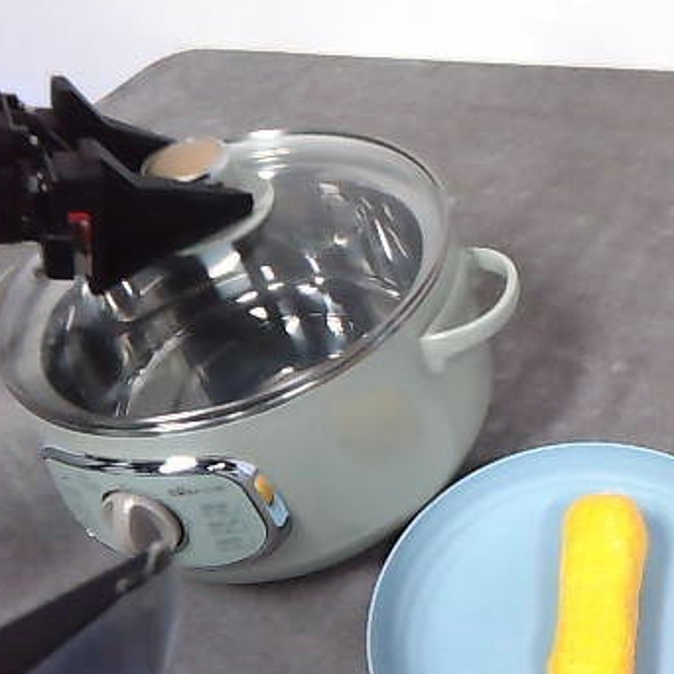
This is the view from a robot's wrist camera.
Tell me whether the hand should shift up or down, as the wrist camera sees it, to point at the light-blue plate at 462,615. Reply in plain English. To point right at the light-blue plate at 462,615, the image-frame shift for the gripper is down.
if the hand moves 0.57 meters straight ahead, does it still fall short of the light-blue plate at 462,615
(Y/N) N
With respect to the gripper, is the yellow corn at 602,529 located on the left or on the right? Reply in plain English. For alignment with the yellow corn at 602,529, the direction of travel is right.
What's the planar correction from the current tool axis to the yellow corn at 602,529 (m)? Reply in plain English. The sideways and vertical offset from the gripper's axis to the yellow corn at 602,529 is 0.065 meters to the right and 0.134 meters down.
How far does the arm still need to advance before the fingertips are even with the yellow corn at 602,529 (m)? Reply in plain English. Along the tool axis, the yellow corn at 602,529 sits beyond the tool tip by 0.246 meters.
